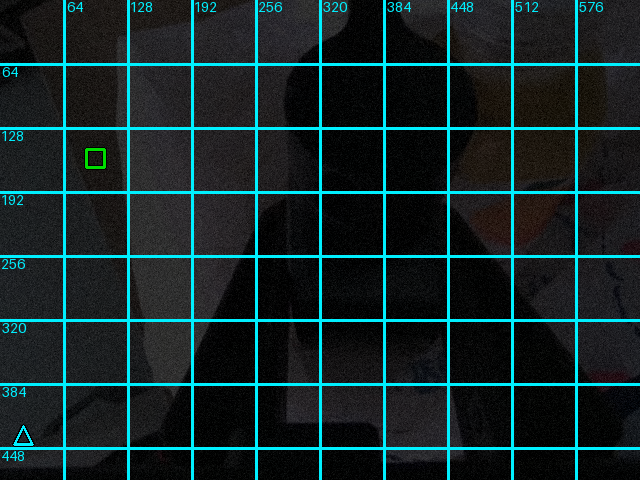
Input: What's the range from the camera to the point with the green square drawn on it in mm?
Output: Maybe 355 mm.
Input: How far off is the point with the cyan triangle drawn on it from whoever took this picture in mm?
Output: Roughly 1025 mm.
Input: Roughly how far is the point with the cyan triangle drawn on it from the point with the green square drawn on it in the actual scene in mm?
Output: Estimated: 998 mm.
